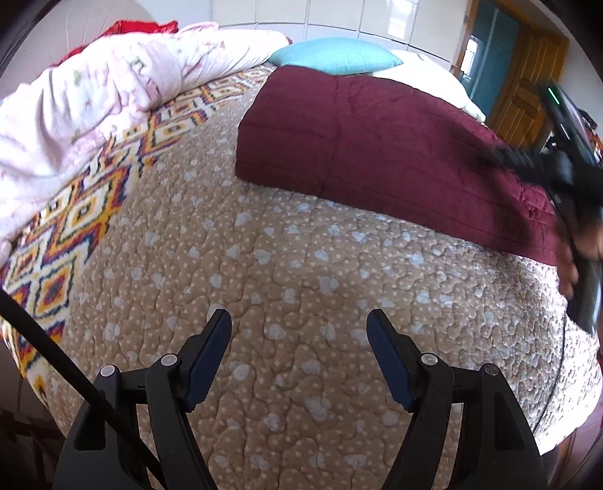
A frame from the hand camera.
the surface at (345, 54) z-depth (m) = 0.540
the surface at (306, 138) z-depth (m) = 0.194
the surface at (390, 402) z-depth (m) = 0.132
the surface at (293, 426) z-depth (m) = 0.120
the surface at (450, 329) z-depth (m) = 0.169
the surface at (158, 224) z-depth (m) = 0.203
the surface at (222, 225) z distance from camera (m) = 0.211
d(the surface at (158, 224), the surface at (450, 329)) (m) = 0.296
